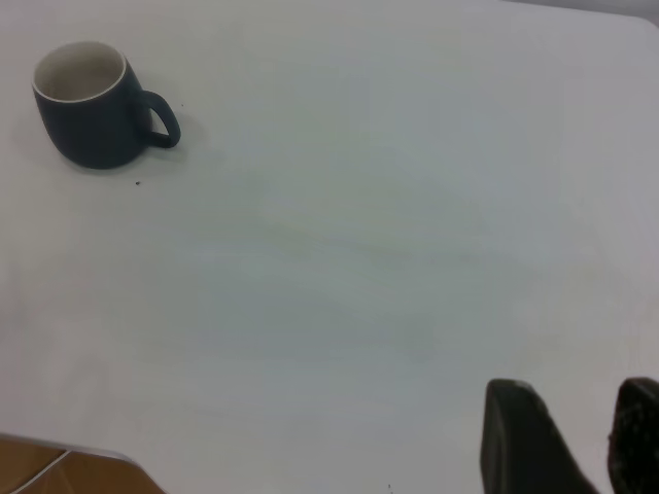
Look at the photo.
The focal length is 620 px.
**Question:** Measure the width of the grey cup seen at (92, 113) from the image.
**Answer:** 0.089m

